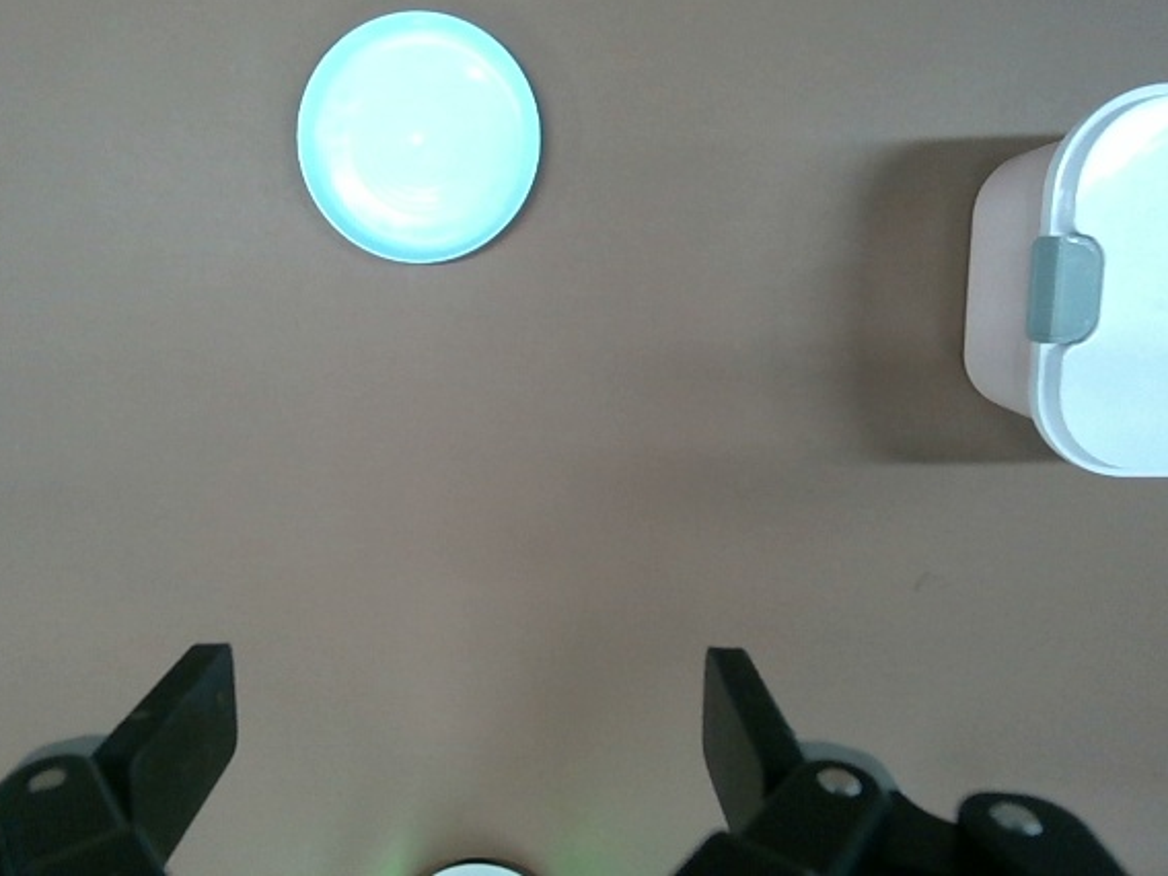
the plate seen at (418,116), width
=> ~18.5 centimetres.
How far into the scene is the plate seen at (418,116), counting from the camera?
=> ~61.2 centimetres.
